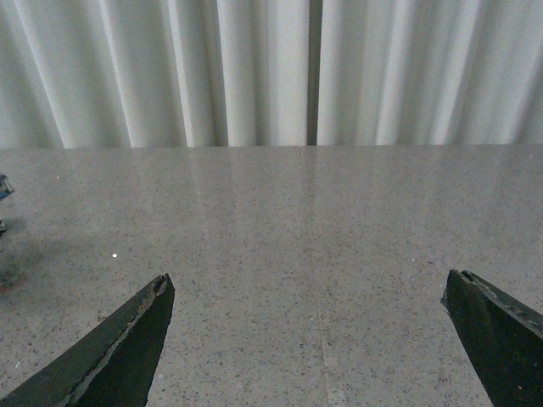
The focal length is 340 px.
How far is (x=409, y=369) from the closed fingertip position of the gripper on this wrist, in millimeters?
205

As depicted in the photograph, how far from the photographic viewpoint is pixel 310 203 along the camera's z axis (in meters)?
0.465

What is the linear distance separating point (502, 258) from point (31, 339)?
1.509 feet

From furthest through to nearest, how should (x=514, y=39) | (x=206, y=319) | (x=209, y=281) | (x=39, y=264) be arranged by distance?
(x=514, y=39) → (x=39, y=264) → (x=209, y=281) → (x=206, y=319)

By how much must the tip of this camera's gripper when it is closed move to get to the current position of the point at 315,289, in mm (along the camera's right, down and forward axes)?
(34, 56, 224)

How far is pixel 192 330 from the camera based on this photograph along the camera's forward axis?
0.284 meters

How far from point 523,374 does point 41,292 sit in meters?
0.375

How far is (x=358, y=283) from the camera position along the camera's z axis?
0.331 meters

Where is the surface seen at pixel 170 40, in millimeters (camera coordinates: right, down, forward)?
(-184, -306, 613)

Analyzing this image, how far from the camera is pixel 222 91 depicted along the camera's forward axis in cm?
64.6

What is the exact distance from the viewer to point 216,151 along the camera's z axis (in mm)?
642

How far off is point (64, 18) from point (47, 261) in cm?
46.2

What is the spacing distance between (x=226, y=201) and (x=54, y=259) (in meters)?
0.215

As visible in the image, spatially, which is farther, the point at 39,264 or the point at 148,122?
the point at 148,122

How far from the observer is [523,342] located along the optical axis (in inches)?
2.86

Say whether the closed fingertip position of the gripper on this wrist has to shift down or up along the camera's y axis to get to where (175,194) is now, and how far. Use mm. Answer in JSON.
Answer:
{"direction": "up", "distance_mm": 41}

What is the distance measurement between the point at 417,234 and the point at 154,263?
0.993ft

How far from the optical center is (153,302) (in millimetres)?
84

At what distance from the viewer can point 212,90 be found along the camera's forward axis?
0.652 metres

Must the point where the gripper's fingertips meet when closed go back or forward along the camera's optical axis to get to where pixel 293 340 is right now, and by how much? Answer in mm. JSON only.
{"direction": "forward", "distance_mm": 175}

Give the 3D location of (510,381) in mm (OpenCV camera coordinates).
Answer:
(55, 40, 77)

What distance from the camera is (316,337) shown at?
0.277 metres

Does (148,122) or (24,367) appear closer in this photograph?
(24,367)

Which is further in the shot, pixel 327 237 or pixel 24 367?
pixel 327 237

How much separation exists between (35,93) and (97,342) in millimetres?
783

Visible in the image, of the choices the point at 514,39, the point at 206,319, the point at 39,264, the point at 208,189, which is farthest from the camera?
the point at 514,39

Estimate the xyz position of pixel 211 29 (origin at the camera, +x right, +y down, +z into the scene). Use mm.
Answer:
(-107, -316, 595)
